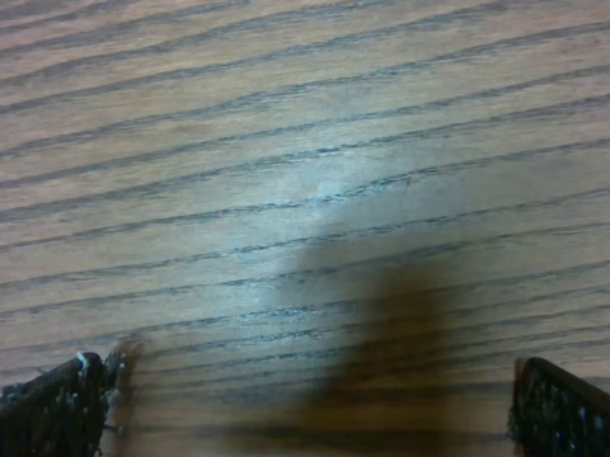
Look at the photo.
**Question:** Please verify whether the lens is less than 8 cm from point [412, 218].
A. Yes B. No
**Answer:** B

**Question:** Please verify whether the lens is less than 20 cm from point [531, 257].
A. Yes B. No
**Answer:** A

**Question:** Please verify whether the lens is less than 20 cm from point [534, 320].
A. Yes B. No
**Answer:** A

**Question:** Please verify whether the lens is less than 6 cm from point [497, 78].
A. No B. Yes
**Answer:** A

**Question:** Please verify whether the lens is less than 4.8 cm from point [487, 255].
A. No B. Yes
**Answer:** A

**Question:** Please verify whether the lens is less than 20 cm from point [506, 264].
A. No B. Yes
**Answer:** B

